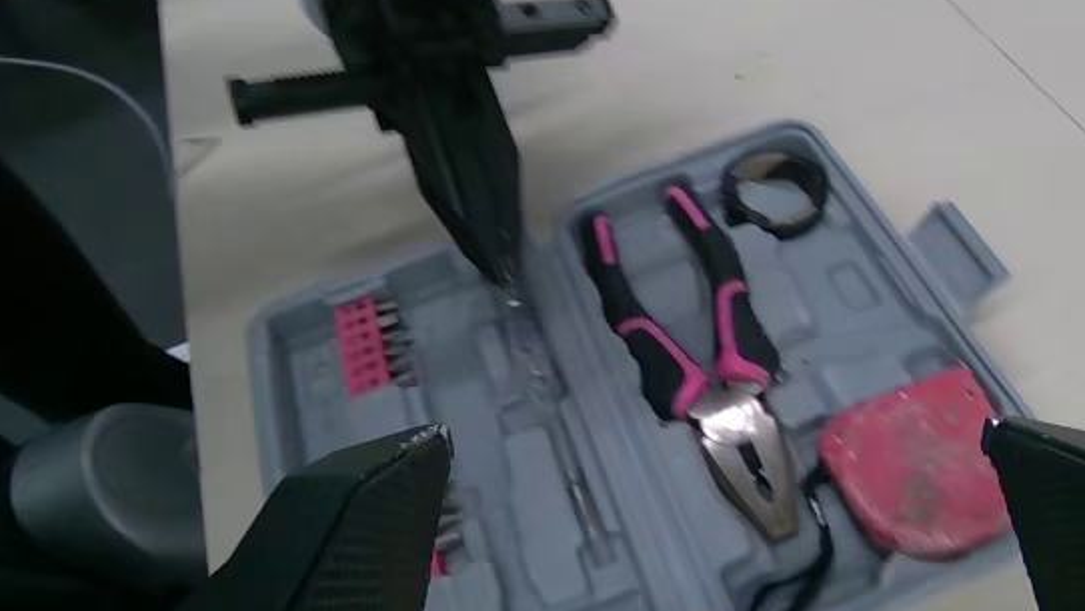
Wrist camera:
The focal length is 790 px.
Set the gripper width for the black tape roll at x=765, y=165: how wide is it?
About 4.1 centimetres.
